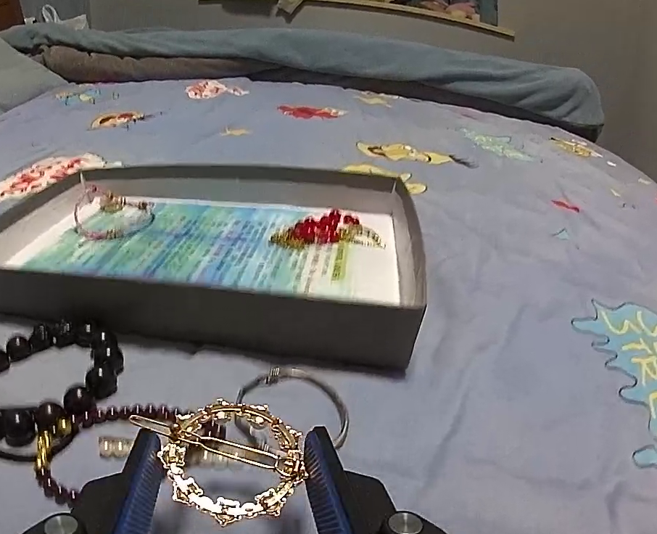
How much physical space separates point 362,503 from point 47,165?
0.564 metres

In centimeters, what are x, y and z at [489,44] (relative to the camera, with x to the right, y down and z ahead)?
(89.5, -116.8, 203.5)

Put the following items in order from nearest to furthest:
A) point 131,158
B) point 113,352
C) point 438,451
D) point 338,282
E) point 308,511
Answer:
point 308,511 < point 438,451 < point 113,352 < point 338,282 < point 131,158

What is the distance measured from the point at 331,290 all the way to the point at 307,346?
65mm

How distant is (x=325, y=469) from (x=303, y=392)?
97 mm

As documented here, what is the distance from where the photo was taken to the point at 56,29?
1.111m

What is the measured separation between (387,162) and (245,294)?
1.236 ft

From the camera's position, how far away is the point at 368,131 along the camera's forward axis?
0.678m

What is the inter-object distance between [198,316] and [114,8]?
2.569m

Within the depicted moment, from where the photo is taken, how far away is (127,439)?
15.2cm

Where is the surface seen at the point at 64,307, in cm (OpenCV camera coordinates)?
(-13.9, 1.9, 20.8)

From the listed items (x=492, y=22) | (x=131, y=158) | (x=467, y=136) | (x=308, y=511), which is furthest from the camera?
(x=492, y=22)

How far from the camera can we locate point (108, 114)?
0.733 meters

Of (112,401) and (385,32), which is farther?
(385,32)

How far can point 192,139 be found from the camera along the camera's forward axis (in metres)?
0.578

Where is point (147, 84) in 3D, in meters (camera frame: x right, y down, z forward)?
(-0.427, -0.478, 1.000)

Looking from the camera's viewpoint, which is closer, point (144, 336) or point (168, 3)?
point (144, 336)

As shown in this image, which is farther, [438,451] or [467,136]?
[467,136]

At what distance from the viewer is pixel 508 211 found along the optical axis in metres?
0.424

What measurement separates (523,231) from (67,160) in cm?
52.1

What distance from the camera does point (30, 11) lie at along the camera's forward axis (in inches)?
57.71

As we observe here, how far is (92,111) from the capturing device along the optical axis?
76.3 centimetres

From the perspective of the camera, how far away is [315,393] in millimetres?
188
